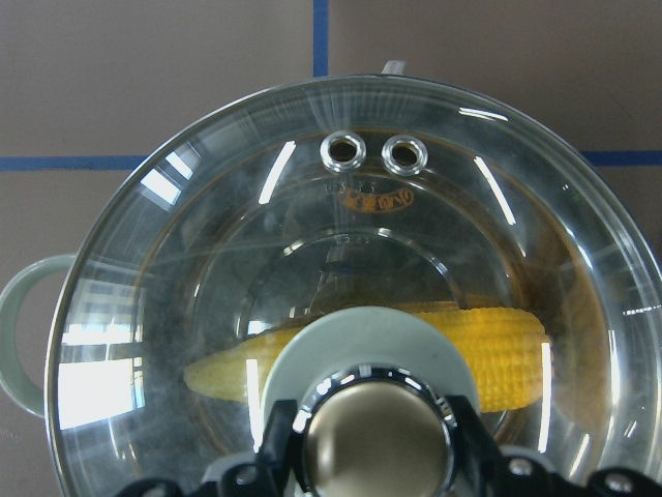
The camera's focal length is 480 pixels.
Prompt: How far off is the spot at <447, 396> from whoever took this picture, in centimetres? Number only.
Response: 15.1

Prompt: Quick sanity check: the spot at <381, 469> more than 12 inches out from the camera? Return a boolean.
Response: False

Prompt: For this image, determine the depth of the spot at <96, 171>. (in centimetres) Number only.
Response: 31.8

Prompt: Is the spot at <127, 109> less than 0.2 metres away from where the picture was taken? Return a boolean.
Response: False

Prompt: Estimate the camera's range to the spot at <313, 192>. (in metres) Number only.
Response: 0.242

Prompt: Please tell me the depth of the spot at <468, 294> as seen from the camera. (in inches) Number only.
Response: 10.4

